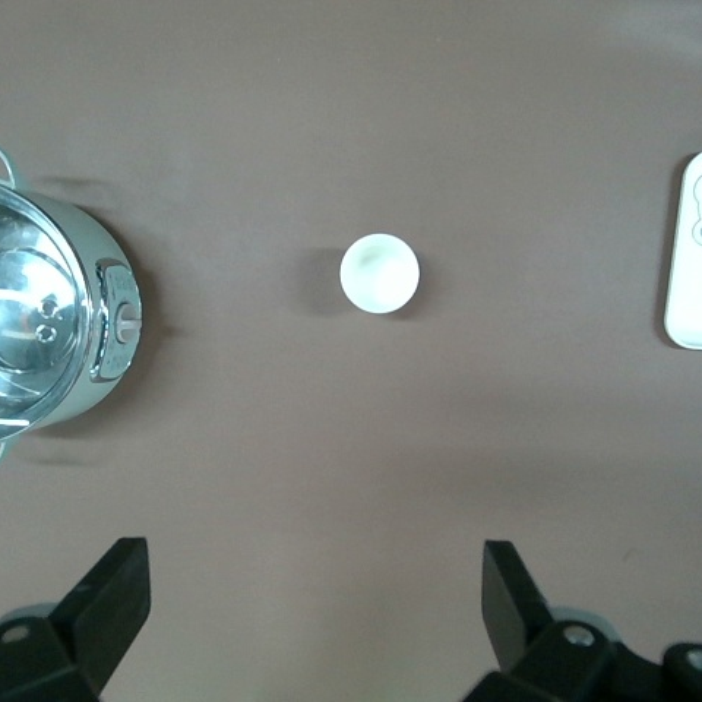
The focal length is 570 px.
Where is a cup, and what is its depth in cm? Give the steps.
Pixel: (380, 271)
Edge pixels: (380, 233), (380, 313)
Size in pixels = 313 - 233 = 80 px
Real size ≈ 7.9 cm
Depth = focal length · real size / size in pixels = 570 · 7.9 / 80 = 56.3 cm
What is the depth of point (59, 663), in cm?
9.3
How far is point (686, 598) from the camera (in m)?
0.674
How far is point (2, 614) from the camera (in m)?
0.673
